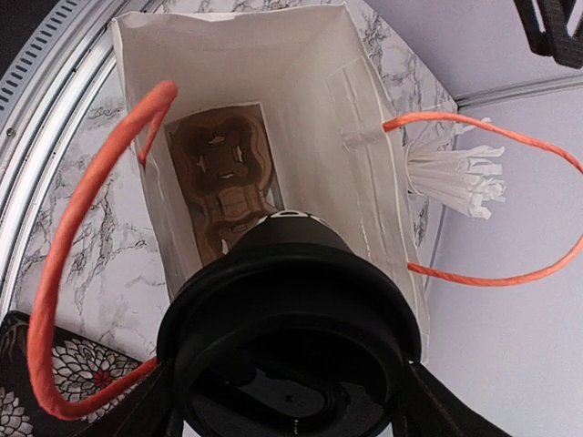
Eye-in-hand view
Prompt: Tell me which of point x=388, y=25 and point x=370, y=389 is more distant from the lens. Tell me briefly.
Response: point x=388, y=25

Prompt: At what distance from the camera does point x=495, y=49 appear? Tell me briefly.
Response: The camera is 22.5 inches from point x=495, y=49.

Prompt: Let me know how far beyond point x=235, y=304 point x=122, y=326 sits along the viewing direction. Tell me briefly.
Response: Point x=122, y=326 sits 9.9 inches further back.

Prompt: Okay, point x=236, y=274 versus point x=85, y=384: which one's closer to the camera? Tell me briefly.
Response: Closer: point x=236, y=274

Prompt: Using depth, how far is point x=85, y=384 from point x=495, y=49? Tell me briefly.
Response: approx 39.9 inches

